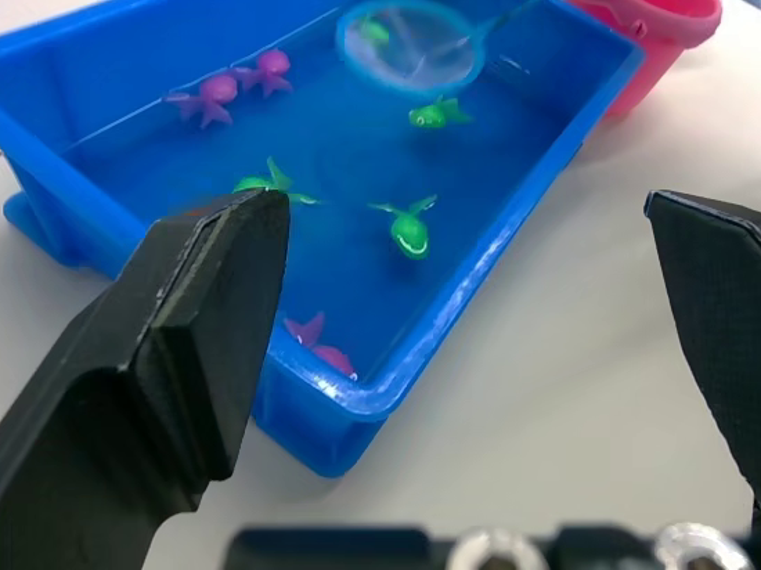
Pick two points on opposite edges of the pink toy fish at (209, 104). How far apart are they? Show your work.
Actual span ≈ 3.0 cm
Opposite edges: (182, 117), (237, 93)
Apparent span = √((237 − 182)² + (117 − 93)²) = 60 px
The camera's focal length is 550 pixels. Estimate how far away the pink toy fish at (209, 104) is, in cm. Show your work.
Distance from the camera = focal length × actual span ÷ apparent span = 550 × 3.0 ÷ 60 = 27.5 cm
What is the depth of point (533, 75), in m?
0.350
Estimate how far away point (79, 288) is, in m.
0.217
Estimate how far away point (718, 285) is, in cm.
7.6
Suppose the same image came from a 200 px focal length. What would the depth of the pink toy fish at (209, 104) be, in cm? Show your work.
Distance from the camera = focal length × actual span ÷ apparent span = 200 × 3.0 ÷ 60 = 10.0 cm
